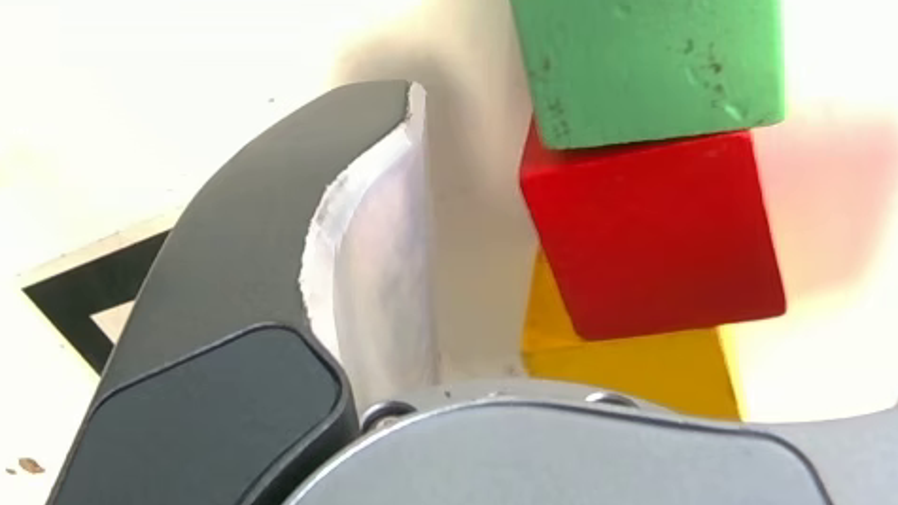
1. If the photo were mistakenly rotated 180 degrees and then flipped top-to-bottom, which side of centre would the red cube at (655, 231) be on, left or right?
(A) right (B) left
B
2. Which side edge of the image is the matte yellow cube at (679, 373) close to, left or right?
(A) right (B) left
A
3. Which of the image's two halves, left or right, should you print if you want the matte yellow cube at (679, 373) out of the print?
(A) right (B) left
B
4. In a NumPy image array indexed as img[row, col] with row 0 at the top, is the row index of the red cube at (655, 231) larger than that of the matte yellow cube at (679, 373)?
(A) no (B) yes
A
